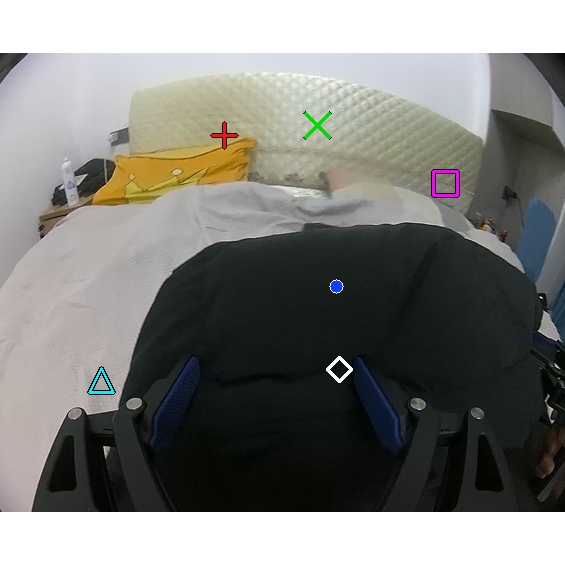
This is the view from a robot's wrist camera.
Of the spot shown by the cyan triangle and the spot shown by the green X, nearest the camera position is the spot shown by the cyan triangle.
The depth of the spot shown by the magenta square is 816 mm.
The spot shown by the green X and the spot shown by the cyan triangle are 988 mm apart.
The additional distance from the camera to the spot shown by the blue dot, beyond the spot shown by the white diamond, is 25 mm.
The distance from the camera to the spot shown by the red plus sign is 770 mm.
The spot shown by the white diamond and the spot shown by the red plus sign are 952 mm apart.
